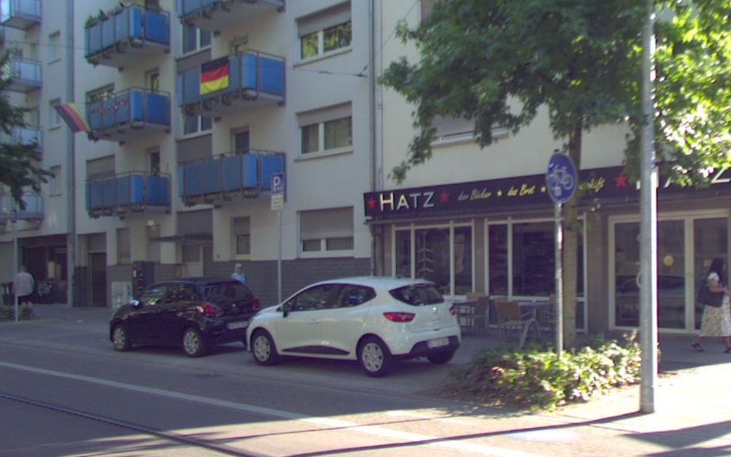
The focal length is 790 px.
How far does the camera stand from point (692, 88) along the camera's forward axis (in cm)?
846

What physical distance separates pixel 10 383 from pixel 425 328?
647cm

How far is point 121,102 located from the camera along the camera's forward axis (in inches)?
1107

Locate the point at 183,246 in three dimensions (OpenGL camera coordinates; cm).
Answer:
(-595, -60, -2653)

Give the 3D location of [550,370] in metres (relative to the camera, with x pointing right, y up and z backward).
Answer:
(2.24, -1.67, -9.32)

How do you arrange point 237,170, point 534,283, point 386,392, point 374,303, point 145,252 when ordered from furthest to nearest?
1. point 145,252
2. point 237,170
3. point 534,283
4. point 374,303
5. point 386,392

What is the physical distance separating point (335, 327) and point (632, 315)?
6.78 m

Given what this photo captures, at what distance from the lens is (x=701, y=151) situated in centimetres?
1021

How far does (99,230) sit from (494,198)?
65.2 ft

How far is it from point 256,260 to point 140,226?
719cm

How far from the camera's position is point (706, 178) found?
382 inches

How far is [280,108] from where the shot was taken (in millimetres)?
23738

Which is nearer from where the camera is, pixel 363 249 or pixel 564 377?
pixel 564 377

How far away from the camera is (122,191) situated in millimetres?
27901

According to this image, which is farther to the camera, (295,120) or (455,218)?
(295,120)

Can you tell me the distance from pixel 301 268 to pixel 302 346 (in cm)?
1018

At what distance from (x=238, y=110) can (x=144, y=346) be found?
9738mm

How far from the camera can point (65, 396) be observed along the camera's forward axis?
10.9 m

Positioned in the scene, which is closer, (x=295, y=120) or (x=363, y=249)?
(x=363, y=249)

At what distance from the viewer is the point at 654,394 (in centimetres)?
968

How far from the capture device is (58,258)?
130 ft

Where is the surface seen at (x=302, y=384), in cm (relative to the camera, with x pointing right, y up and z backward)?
(-94, -229, -1187)

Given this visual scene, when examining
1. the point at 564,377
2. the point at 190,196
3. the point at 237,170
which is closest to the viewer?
the point at 564,377
